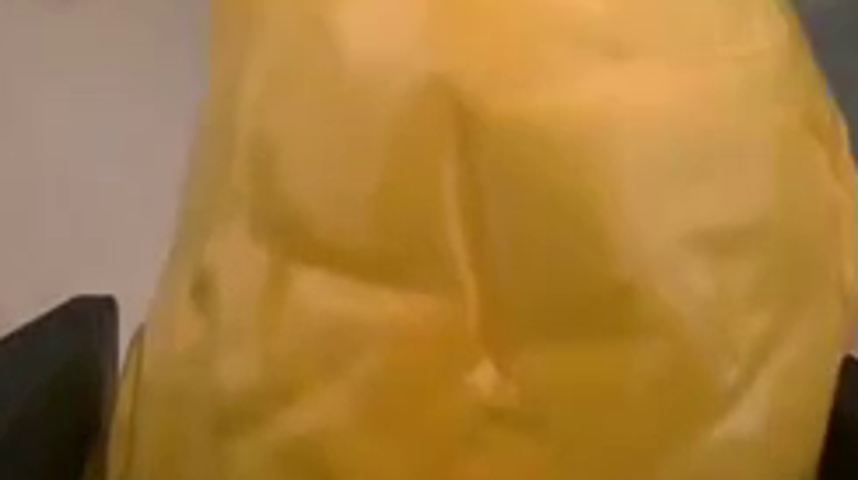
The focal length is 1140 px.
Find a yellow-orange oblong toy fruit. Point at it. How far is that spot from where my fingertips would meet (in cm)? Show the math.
Where the fingertips would meet: at (423, 342), depth ~ 10.9 cm
Yellow-orange oblong toy fruit: at (467, 282), depth ~ 6.9 cm
Ahead = object depth - fingertip depth = 6.9 - 10.9 = -4.0 cm
Right of the fingertips ~ -0.1 cm
Down from the fingertips ~ -1.0 cm
Straight-line distance = sqrt(ahead**2 + right**2 + down**2) = sqrt((-4.0)**2 + (-0.1)**2 + (-1.0)**2) = 4.1 cm
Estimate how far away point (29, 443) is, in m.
0.077
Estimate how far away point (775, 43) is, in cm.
7.5
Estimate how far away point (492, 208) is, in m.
0.068
